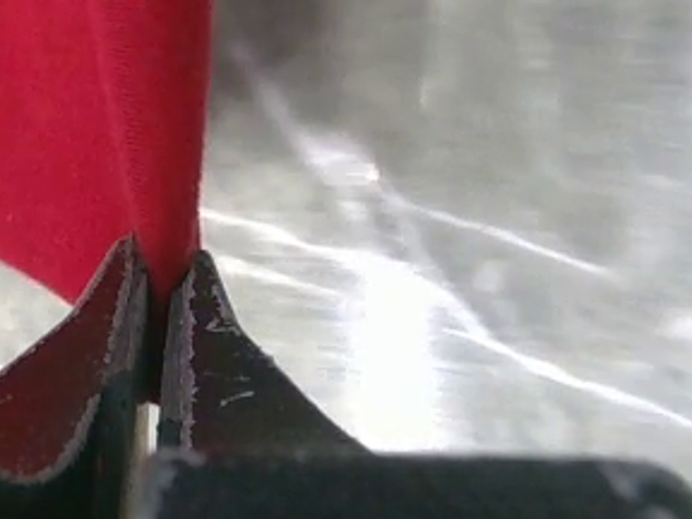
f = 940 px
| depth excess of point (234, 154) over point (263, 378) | 17 cm. |
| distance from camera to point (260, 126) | 26 cm. |
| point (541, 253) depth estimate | 26 cm. |
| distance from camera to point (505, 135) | 25 cm. |
